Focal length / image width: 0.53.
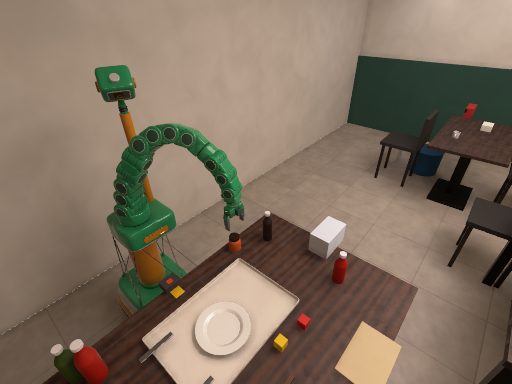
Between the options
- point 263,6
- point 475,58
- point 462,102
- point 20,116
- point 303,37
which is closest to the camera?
point 20,116

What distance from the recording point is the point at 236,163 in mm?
3164

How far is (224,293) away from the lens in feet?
4.23

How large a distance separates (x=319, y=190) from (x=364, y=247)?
0.96 metres

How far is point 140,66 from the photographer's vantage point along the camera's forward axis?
1.98m

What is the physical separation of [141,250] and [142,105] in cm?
110.4

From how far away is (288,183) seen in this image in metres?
3.45

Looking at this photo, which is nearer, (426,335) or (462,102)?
(426,335)

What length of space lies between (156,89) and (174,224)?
1.12m

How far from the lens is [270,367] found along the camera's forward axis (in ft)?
3.37

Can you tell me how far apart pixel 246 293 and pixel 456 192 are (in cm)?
301.2

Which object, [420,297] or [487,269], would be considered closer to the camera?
[420,297]

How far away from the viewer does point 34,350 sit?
6.009ft

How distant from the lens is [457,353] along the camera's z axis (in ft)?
5.79

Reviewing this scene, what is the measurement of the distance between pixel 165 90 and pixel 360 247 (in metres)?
2.15

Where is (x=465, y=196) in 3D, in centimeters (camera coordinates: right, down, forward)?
(232.9, 5.0, 308.4)

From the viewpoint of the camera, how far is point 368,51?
440.7cm

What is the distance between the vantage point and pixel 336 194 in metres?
3.23

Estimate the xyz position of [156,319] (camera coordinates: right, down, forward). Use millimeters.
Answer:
(-428, 549, 1194)

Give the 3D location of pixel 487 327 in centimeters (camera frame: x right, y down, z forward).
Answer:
(158.4, 92.7, 189.8)

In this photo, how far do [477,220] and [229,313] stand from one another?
1980mm

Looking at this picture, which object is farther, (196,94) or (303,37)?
(303,37)

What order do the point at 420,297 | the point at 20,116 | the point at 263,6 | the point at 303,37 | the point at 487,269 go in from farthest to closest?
the point at 303,37 → the point at 263,6 → the point at 487,269 → the point at 420,297 → the point at 20,116
